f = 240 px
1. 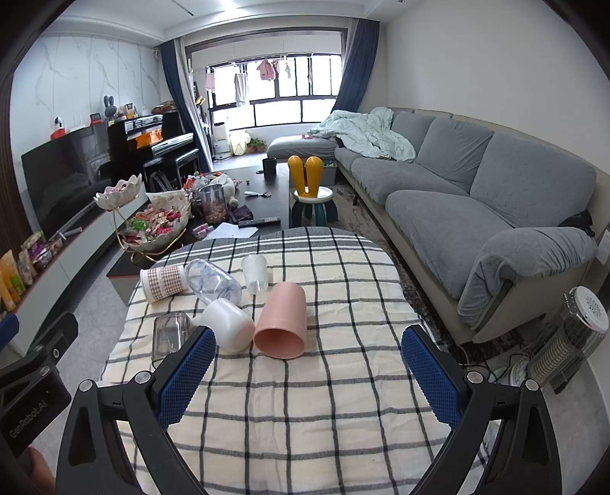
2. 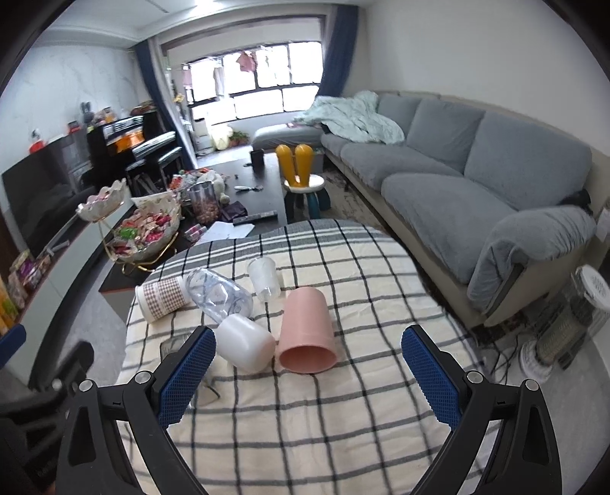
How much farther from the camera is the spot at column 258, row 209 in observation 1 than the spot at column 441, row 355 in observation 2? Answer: 89.2 centimeters
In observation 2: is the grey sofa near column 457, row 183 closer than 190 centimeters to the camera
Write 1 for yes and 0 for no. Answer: 1
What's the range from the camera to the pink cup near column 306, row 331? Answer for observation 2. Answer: about 26.9 centimeters
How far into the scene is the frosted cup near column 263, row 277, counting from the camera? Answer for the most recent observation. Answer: about 38.3 centimeters
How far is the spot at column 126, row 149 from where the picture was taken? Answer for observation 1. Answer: about 163.6 centimeters
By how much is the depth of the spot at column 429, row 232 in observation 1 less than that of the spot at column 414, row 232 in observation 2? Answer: 12.5 centimeters
